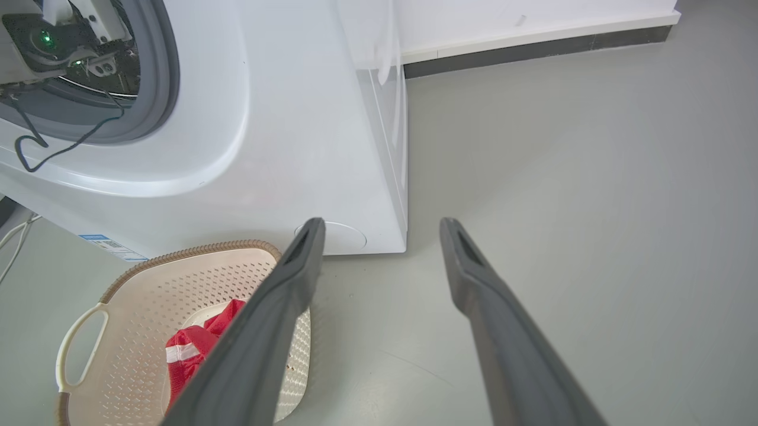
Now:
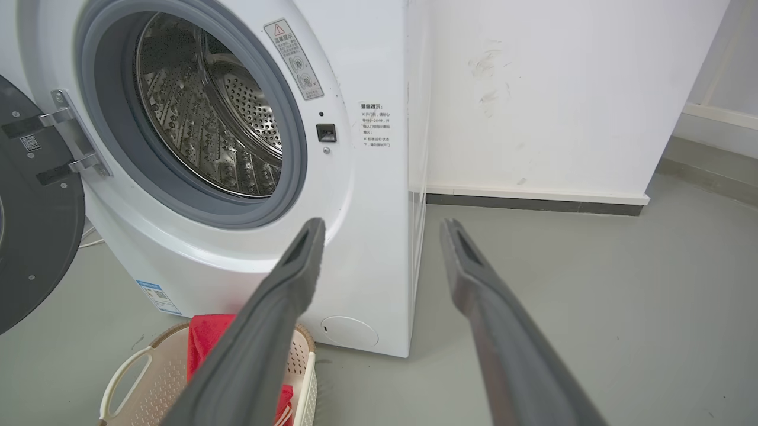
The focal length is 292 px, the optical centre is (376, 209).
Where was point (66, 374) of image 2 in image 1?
[54, 344]
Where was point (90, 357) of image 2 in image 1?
[72, 322]
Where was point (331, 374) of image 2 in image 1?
[323, 286]
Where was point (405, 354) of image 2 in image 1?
[402, 248]
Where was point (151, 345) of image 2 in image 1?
[102, 301]
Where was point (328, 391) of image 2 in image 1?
[324, 305]
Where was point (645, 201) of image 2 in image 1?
[675, 19]
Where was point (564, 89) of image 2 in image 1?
out of view
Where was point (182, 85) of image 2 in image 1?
out of view
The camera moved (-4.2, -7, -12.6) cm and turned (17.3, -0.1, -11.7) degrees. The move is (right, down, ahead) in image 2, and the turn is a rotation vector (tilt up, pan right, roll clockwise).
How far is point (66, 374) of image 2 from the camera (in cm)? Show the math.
In image 1: (54, 344)
Lens distortion: too large to triangulate
Estimated depth: about 61.2 cm
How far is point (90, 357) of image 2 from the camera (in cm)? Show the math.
In image 1: (72, 322)
Lens distortion: too large to triangulate
Estimated depth: about 64.4 cm
